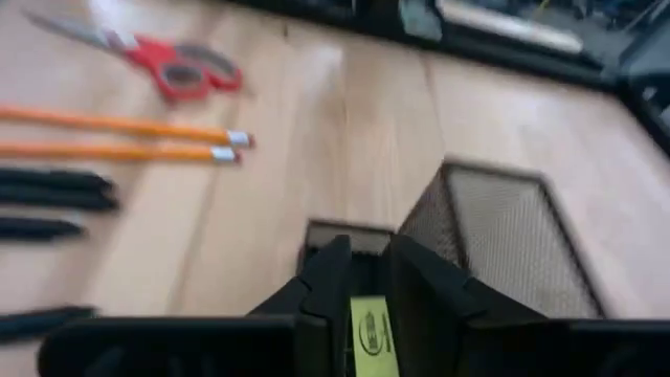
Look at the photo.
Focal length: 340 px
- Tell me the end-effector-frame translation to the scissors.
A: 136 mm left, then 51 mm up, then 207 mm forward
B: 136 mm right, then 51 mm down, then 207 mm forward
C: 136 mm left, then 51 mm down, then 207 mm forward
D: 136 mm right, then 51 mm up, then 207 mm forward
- A: 136 mm left, then 51 mm up, then 207 mm forward
